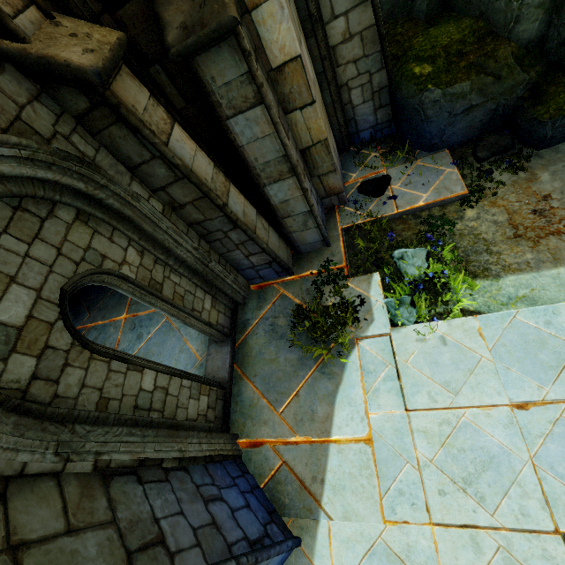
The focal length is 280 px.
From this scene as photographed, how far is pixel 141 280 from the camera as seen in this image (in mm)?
3621

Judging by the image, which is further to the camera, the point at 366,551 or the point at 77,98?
the point at 366,551

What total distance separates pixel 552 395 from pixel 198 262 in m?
4.89

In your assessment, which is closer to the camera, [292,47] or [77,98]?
[77,98]

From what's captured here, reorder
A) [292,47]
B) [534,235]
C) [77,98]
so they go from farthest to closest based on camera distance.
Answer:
[534,235] → [292,47] → [77,98]

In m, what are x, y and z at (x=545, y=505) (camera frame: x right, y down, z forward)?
(2.67, 2.26, 2.87)

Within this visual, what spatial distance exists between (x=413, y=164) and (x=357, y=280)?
275 cm

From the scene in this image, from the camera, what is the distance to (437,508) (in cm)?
317

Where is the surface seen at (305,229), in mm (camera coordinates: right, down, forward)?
(425, -970, 5129)

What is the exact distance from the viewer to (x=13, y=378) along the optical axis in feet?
7.36

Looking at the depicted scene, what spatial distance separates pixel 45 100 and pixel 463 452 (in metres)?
5.74

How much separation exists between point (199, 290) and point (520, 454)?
4.63 m

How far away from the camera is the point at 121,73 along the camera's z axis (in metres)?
2.91

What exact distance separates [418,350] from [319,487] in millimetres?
2273

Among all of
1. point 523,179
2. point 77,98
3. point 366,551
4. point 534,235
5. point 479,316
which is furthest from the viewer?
point 523,179

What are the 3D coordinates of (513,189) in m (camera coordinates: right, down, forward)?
(3.88, -1.56, 4.75)

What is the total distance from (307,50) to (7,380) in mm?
5797

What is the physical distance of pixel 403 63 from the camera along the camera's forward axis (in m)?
5.04

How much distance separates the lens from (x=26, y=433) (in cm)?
210

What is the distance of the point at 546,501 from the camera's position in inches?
113

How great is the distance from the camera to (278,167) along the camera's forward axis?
4.16 metres

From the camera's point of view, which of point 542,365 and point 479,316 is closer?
point 542,365

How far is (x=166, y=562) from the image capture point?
2.14 m
